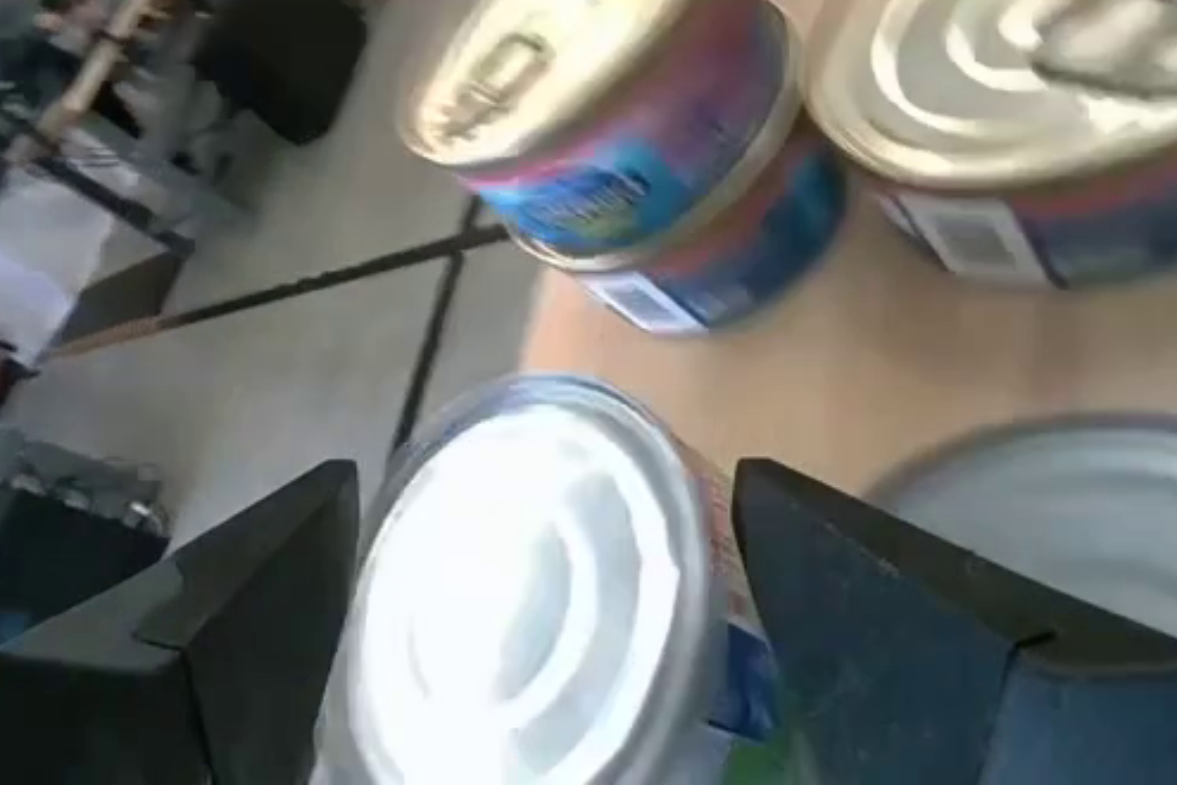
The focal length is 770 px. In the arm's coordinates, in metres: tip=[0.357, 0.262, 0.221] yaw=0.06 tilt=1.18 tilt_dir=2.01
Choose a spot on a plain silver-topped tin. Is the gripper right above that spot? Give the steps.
Plain silver-topped tin: pixel (538, 560)
Where the gripper would land: (628, 538)
Gap right in the picture: about -0.016 m
Gap up in the picture: about 0.001 m
Picture right, in the arm's axes = (cos(yaw), sin(yaw)) = (cos(0.06), sin(0.06)) = (0.998, 0.060)
Picture up, in the arm's axes = (-sin(yaw), cos(yaw)) = (-0.060, 0.998)
Move = gap right * picture right + gap up * picture up = -0.016 * (0.998, 0.060) + 0.001 * (-0.060, 0.998) = (-0.016, 0.000) m
Goal = tip + move = (0.357, 0.262) + (-0.016, 0.000) = (0.341, 0.262) m
Length of the move = sqrt((-0.016)^2 + 0.000^2) = 0.016 m
Lined up (within 0.02 m)? 0.016 < 0.02, so yes
